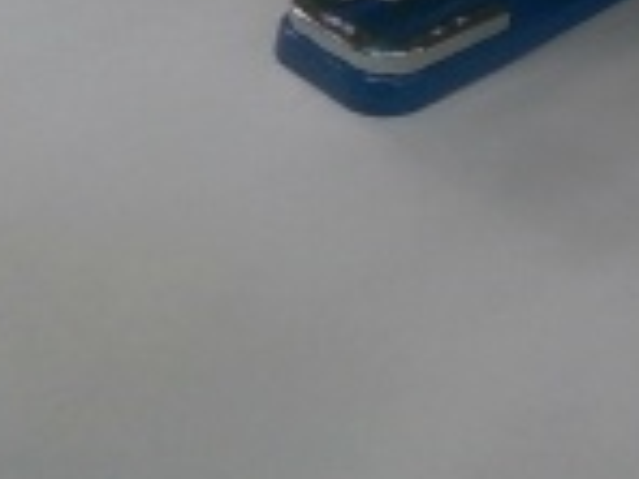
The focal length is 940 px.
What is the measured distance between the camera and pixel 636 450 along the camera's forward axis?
17.5 centimetres

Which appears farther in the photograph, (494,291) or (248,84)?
(248,84)

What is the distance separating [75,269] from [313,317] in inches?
2.29

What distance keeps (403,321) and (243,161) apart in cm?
7.0

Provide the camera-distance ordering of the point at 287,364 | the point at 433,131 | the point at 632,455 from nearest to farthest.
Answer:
the point at 632,455, the point at 287,364, the point at 433,131

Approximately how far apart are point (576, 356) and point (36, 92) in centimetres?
17.3

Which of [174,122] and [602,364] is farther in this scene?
[174,122]

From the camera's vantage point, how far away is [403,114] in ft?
0.851

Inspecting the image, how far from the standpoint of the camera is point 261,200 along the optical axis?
23.5cm

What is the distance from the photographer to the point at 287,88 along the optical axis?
10.74 inches

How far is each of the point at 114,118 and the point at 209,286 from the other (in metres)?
0.076

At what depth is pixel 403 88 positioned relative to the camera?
25.6cm

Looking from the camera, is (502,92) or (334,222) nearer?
(334,222)

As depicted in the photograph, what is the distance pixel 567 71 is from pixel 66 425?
17.3 centimetres

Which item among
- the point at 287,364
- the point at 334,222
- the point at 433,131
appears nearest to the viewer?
the point at 287,364

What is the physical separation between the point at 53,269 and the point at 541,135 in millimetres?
130

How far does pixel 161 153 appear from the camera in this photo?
252 millimetres

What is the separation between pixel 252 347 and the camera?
0.651 ft

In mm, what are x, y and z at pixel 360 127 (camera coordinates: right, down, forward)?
(11, -30, 257)

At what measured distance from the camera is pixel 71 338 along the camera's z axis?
0.202 metres

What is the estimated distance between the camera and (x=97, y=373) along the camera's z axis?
0.195 metres

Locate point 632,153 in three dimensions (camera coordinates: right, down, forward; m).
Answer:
(0.080, -0.022, 0.243)

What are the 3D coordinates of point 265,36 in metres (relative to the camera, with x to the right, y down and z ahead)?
(-0.017, -0.063, 0.295)
